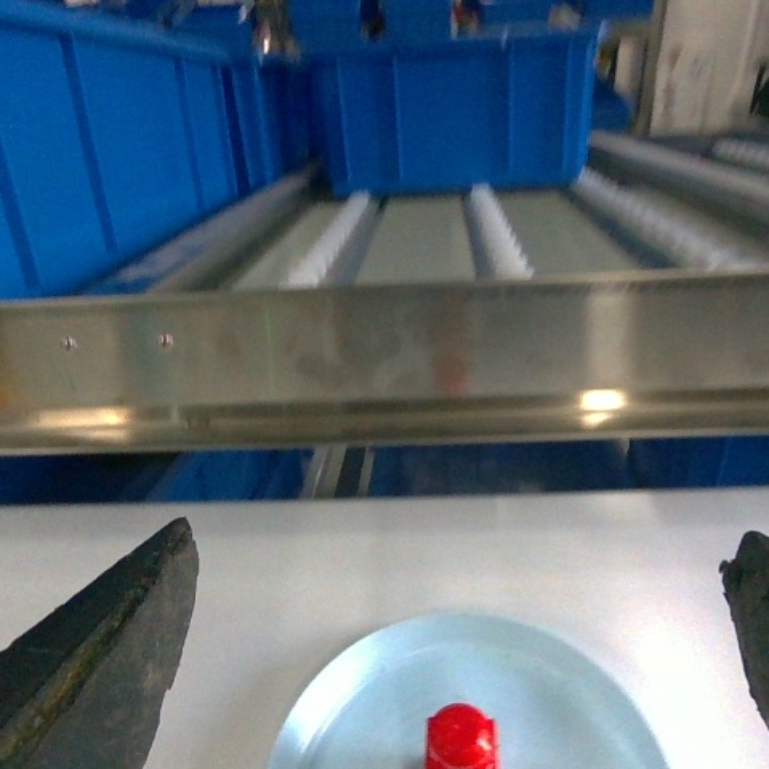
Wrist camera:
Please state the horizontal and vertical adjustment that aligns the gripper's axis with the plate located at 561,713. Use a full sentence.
To line the gripper up with the plate located at 561,713 in its own frame, it should move 70 mm to the right and 230 mm down.
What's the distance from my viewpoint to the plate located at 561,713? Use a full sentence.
Relative to the camera, the plate located at 561,713 sits at a depth of 323 mm.
